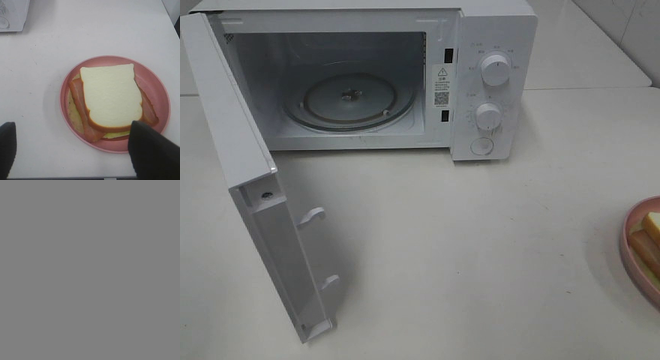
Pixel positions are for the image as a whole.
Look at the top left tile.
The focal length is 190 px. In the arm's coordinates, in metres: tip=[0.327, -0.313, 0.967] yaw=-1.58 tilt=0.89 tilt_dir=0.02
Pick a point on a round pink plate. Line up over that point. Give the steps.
Round pink plate: at (153, 87)
Spot straight below the gripper: (73, 174)
Error right in the picture ≈ 0.165 m
Error up in the picture ≈ 0.160 m
Picture right, in the arm's axes = (cos(yaw), sin(yaw)) = (cos(-1.58), sin(-1.58)) = (-0.009, -1.000)
Picture up, in the arm's axes = (-sin(yaw), cos(yaw)) = (1.000, -0.009)
Move = error right · picture right + error up · picture up = 0.165 · (-0.009, -1.000) + 0.160 · (1.000, -0.009) = (0.159, -0.166) m
Target = tip + move = (0.327, -0.313) + (0.159, -0.166) = (0.486, -0.479) m
Length of the move = √(0.159² + (-0.166)²) = 0.230 m
Lined up before moving (within 0.02 m)? 0.230 ≥ 0.02, so no
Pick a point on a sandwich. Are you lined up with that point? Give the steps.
Sandwich: at (111, 97)
Spot straight below the gripper: (73, 174)
Error right in the picture ≈ 0.069 m
Error up in the picture ≈ 0.121 m
Picture right, in the arm's axes = (cos(yaw), sin(yaw)) = (cos(-1.58), sin(-1.58)) = (-0.009, -1.000)
Picture up, in the arm's axes = (-sin(yaw), cos(yaw)) = (1.000, -0.009)
Move = error right · picture right + error up · picture up = 0.069 · (-0.009, -1.000) + 0.121 · (1.000, -0.009) = (0.120, -0.070) m
Target = tip + move = (0.327, -0.313) + (0.120, -0.070) = (0.447, -0.383) m
Length of the move = √(0.120² + (-0.070)²) = 0.139 m
Lined up (within 0.02 m)? 0.139 ≥ 0.02, so no
